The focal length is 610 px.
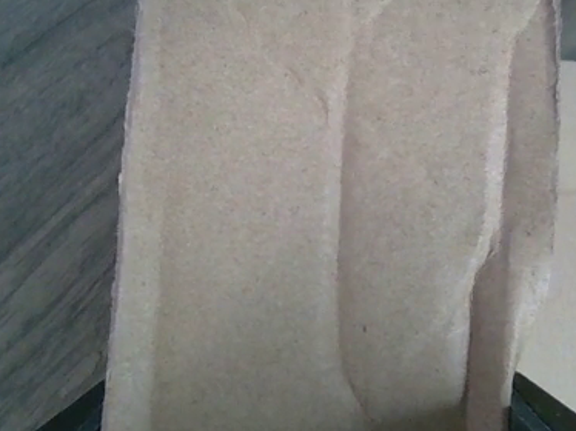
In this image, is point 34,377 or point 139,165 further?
point 34,377

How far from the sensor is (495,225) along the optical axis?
0.077 meters

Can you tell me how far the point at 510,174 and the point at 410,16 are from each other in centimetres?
2.5

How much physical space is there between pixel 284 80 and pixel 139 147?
0.020m

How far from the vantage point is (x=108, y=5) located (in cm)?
26.7

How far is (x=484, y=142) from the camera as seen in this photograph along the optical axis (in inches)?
3.06

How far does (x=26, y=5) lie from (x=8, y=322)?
0.447ft

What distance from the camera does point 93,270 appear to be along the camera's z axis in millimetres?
251

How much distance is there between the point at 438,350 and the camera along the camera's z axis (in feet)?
0.257

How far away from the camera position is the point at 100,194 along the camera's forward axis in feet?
0.838

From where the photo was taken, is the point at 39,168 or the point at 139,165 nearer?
the point at 139,165

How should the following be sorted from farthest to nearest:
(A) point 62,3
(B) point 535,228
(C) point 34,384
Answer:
1. (A) point 62,3
2. (C) point 34,384
3. (B) point 535,228

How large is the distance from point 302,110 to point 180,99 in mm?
16

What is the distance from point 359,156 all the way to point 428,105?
11 mm

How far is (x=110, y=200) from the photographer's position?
0.256m

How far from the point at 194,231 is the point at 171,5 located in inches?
1.17

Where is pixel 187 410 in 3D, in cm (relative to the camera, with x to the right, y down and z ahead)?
(-1.2, 2.4, 7.6)

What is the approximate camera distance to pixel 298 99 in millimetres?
79

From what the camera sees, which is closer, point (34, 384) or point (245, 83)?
point (245, 83)

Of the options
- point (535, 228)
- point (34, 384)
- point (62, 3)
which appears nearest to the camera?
point (535, 228)

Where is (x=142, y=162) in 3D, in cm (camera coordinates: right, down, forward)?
(-1.8, -0.7, 7.6)

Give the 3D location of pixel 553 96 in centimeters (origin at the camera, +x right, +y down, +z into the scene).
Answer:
(3.4, -1.5, 7.6)

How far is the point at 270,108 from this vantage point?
0.078 m
